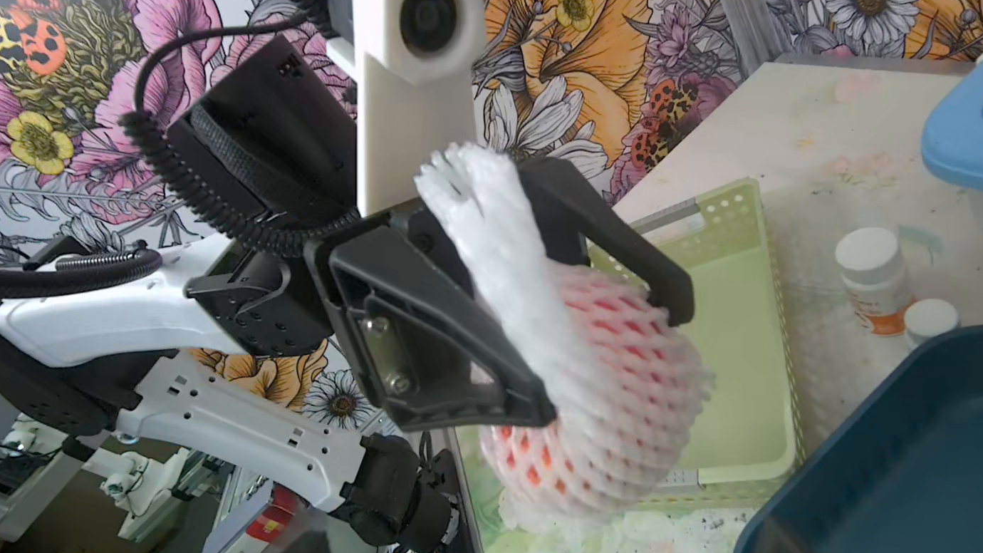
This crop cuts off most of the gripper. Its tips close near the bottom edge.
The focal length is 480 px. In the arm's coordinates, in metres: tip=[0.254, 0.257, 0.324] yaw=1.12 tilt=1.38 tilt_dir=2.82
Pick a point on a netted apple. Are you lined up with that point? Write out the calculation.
Netted apple: at (613, 409)
Going straight down, the gripper lands: below the picture
Error right in the picture ≈ 0.013 m
Error up in the picture ≈ 0.033 m
Picture right, in the arm's axes = (cos(yaw), sin(yaw)) = (cos(1.12), sin(1.12)) = (0.436, 0.900)
Picture up, in the arm's axes = (-sin(yaw), cos(yaw)) = (-0.900, 0.436)
Move = error right * picture right + error up * picture up = 0.013 * (0.436, 0.900) + 0.033 * (-0.900, 0.436) = (-0.024, 0.026) m
Goal = tip + move = (0.254, 0.257) + (-0.024, 0.026) = (0.230, 0.283) m
Distance to move = sqrt((-0.024)^2 + 0.026^2) = 0.035 m
Lined up (within 0.02 m)? 0.035 >= 0.02, so no
